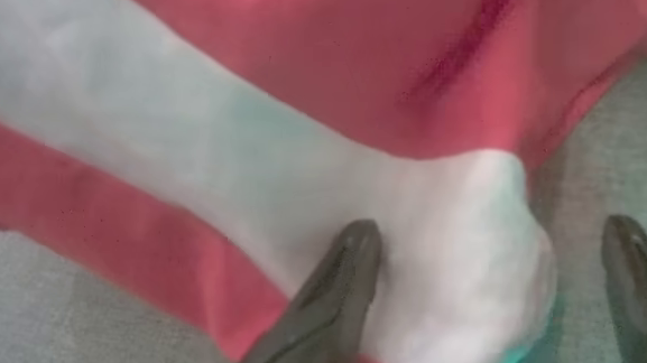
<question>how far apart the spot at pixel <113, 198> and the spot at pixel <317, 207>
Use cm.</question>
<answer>3.6 cm</answer>
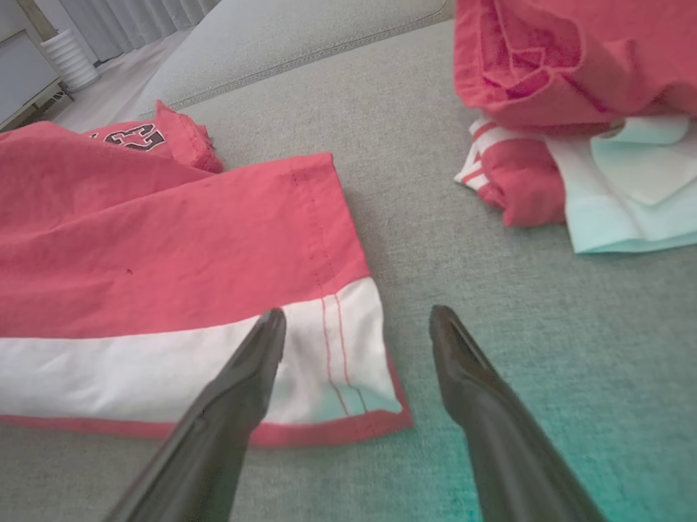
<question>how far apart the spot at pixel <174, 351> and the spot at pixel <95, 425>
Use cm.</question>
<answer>4.9 cm</answer>
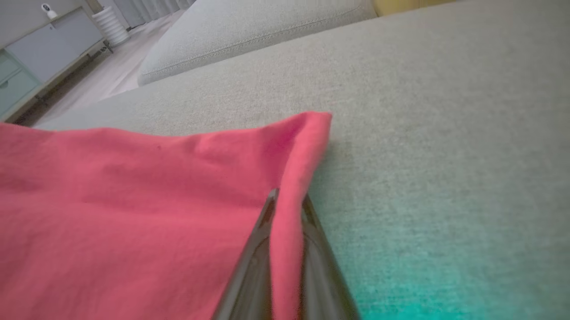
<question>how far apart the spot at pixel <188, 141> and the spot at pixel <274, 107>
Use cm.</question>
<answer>6.4 cm</answer>
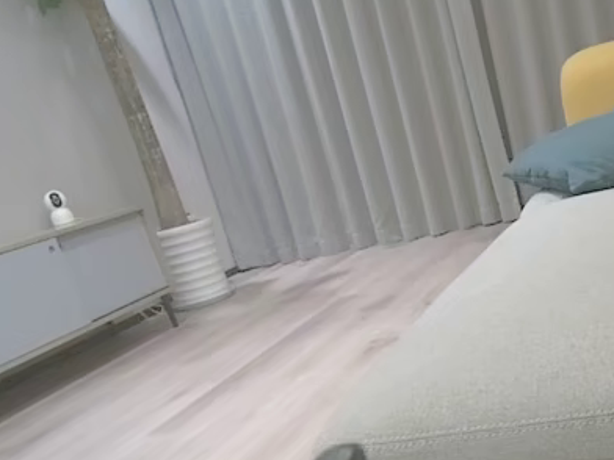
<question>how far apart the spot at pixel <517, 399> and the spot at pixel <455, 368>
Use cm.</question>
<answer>9.6 cm</answer>
